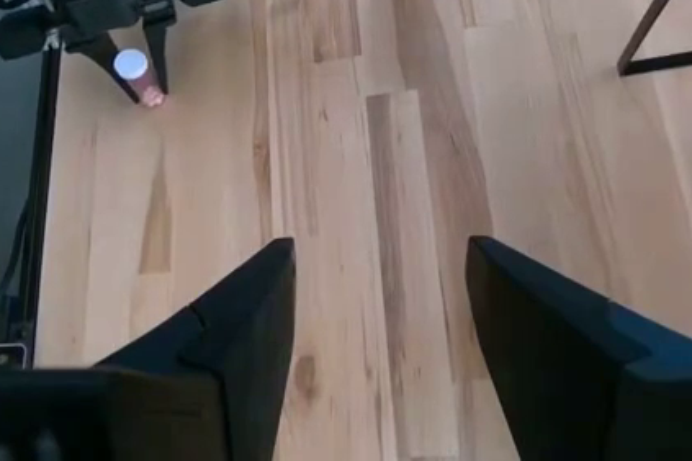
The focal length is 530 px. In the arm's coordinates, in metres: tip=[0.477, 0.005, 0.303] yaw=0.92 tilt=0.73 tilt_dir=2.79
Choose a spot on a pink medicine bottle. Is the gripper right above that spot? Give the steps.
Pink medicine bottle: pixel (136, 74)
Going straight down, the gripper lands at: (459, 322)
Error right in the image ≈ -0.247 m
Error up in the image ≈ 0.197 m
Image right, in the arm's axes = (cos(yaw), sin(yaw)) = (cos(0.92), sin(0.92)) = (0.606, 0.796)
Image up, in the arm's axes = (-sin(yaw), cos(yaw)) = (-0.796, 0.606)
Move = error right × image right + error up × image up = -0.247 × (0.606, 0.796) + 0.197 × (-0.796, 0.606) = (-0.306, -0.077) m
New position = tip + move = (0.477, 0.005) + (-0.306, -0.077) = (0.171, -0.072) m
Distance to move = √((-0.306)² + (-0.077)²) = 0.316 m
Lined up (within 0.02 m)? 0.316 ≥ 0.02, so no
